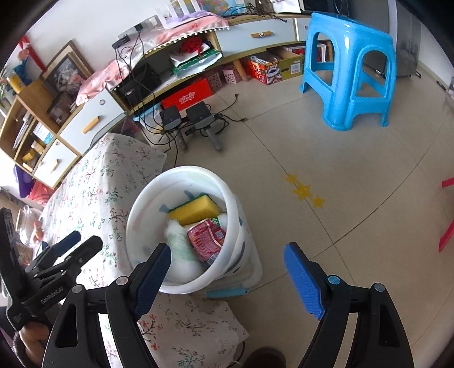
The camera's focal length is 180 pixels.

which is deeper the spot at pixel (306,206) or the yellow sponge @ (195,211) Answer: the spot at pixel (306,206)
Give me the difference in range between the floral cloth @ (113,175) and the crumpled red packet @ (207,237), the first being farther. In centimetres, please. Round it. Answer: 4 cm
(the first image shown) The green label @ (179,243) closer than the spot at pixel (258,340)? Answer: yes
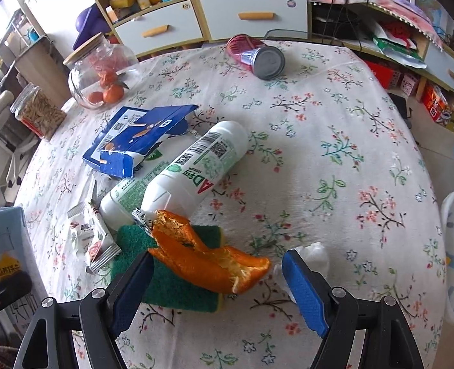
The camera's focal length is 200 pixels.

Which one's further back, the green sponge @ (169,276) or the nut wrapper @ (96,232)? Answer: the nut wrapper
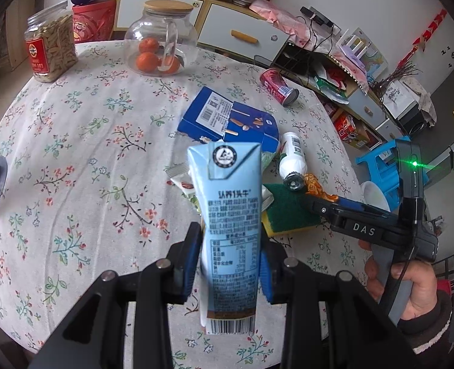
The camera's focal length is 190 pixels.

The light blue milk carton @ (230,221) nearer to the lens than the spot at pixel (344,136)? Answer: yes
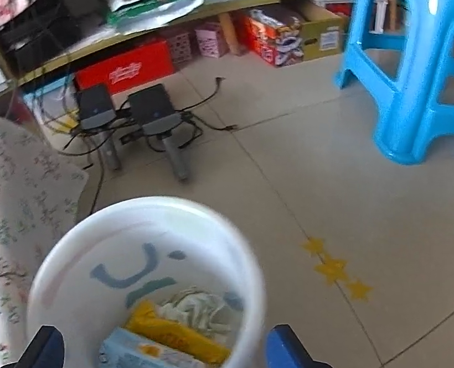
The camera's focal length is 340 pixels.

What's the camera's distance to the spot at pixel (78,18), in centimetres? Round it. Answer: 83 cm
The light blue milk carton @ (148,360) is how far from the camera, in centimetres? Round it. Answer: 29 cm
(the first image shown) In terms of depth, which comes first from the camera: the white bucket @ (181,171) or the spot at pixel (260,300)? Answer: the white bucket @ (181,171)
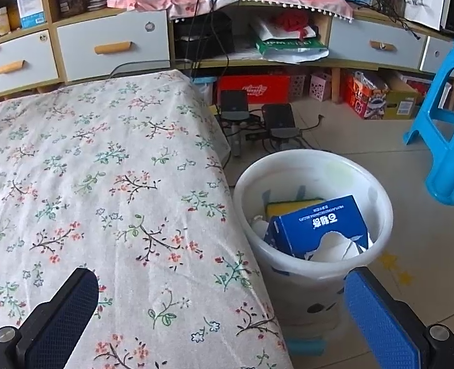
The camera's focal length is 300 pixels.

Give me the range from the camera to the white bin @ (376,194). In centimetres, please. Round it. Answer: 34 cm
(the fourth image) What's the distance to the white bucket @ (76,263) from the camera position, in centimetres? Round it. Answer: 28 cm
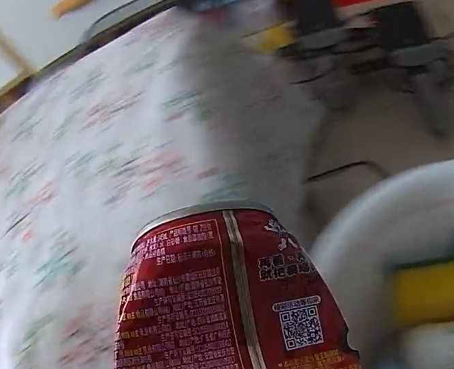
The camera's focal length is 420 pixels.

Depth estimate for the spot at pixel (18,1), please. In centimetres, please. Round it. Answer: 70 cm
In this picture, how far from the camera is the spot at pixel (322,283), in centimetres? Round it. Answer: 11 cm
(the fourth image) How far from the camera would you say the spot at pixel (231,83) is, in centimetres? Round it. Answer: 96 cm
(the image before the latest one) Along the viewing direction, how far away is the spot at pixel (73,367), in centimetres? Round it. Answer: 17 cm
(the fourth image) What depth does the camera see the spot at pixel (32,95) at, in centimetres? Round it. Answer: 80 cm
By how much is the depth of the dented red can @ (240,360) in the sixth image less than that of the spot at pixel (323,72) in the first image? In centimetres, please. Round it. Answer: 58 cm
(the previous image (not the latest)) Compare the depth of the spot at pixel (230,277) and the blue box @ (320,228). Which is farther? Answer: the blue box @ (320,228)
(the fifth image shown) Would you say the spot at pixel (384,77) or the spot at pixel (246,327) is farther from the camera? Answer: the spot at pixel (384,77)
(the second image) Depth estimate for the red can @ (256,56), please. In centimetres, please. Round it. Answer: 20 cm
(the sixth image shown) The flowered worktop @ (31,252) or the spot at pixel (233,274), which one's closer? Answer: the spot at pixel (233,274)
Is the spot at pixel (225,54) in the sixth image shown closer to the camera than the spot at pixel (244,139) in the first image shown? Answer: yes
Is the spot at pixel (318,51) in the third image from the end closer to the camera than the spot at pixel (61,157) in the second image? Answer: no
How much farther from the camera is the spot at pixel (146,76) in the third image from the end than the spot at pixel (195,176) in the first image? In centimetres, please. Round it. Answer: 71 cm
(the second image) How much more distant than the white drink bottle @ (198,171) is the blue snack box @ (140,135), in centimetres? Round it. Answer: 3 cm
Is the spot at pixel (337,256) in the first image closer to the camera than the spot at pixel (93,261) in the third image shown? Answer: no
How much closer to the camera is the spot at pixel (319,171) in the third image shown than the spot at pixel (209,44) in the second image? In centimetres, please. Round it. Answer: 34 cm
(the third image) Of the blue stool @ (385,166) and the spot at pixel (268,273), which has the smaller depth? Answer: the spot at pixel (268,273)
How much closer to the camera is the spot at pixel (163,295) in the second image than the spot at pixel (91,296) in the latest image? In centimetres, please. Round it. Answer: 13 cm
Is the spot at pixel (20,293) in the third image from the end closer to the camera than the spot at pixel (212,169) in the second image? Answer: no
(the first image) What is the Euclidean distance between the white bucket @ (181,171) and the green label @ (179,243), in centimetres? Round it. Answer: 12 cm
